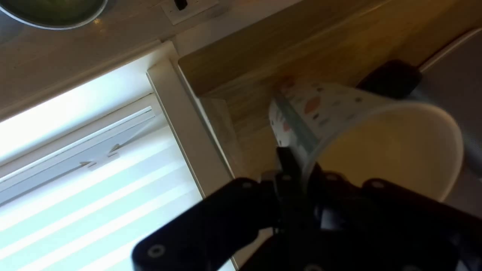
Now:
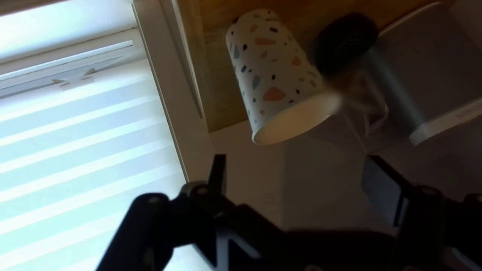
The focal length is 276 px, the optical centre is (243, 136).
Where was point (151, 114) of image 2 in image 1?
[181, 180]
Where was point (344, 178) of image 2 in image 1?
hidden
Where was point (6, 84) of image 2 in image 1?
[37, 173]
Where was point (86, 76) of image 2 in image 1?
[111, 152]
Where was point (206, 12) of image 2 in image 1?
[236, 107]
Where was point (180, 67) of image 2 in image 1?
[204, 129]
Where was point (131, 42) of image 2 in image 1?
[150, 107]
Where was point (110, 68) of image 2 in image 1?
[134, 140]
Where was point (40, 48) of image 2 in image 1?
[66, 130]
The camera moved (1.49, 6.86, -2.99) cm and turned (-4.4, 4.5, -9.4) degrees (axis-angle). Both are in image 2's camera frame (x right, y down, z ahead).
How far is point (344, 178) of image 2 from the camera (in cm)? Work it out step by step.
In image 1: hidden, so can't triangulate
Depth by eye ≈ 47.5 cm
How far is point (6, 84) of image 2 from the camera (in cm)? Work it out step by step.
In image 1: (37, 173)
Lens distortion: small
Without the rotation = (37, 173) rotated by (4.4, -4.5, 9.4) degrees = (0, 115)
Disparity in y = 115 − 84 = 31 px
Pixels from centre = 115 − 136 = -21 px
Depth = (focal length × move down − pixels from centre × move ahead) ÷ disparity = (276 × 6.86 − (-21) × (-2.99)) ÷ 31 = (1893.36 − 62.79) ÷ 31 = 1830.57 ÷ 31 = 59.1 cm
